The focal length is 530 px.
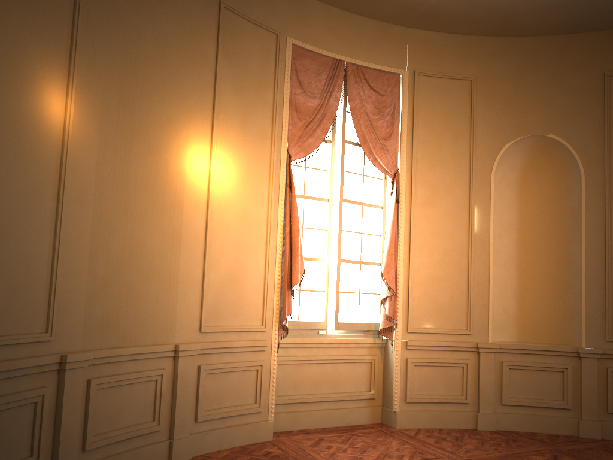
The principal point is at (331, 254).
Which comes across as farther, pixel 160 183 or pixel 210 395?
pixel 210 395

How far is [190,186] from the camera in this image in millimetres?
4226

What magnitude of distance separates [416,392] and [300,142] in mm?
2782

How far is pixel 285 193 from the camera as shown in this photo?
504 centimetres

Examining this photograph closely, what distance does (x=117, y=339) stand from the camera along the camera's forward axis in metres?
3.61

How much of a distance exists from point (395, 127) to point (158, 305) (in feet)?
10.2

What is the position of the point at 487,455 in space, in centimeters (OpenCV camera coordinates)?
(134, 172, 454)

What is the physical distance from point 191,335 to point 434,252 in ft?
8.89

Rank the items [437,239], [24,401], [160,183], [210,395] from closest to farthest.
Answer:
[24,401], [160,183], [210,395], [437,239]

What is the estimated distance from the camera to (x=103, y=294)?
3498mm

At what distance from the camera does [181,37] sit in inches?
165

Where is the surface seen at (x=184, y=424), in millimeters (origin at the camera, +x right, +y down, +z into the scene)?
(-1129, 1309, 4079)

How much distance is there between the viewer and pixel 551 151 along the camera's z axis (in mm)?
5923

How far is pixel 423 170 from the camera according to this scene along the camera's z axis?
5692mm

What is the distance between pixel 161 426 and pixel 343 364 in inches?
81.6

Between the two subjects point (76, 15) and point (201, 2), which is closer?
point (76, 15)

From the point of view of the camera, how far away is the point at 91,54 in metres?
3.38

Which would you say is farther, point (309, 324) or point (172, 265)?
point (309, 324)

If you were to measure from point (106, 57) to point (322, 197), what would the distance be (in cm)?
252

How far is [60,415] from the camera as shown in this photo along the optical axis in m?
3.12

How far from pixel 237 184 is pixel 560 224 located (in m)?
3.63

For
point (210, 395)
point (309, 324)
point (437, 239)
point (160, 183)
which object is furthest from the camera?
point (437, 239)

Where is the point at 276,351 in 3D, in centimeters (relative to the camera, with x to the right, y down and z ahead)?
(-50, 89, 485)
